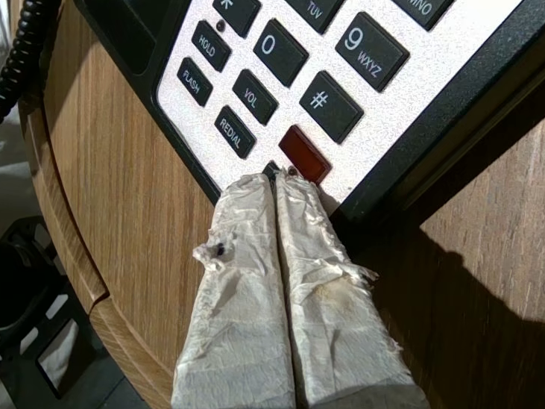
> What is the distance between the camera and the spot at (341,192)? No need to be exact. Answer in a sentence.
The depth of the spot at (341,192) is 5 inches.
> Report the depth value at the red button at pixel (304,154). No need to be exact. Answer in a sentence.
The distance between the lens and the red button at pixel (304,154) is 5 inches.
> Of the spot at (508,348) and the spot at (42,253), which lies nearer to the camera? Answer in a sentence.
Between the spot at (42,253) and the spot at (508,348), the nearer to the camera turns out to be the spot at (508,348).
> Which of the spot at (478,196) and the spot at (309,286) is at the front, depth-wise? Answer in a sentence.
In this photo, of the spot at (478,196) and the spot at (309,286), the one closer to the camera is the spot at (309,286).
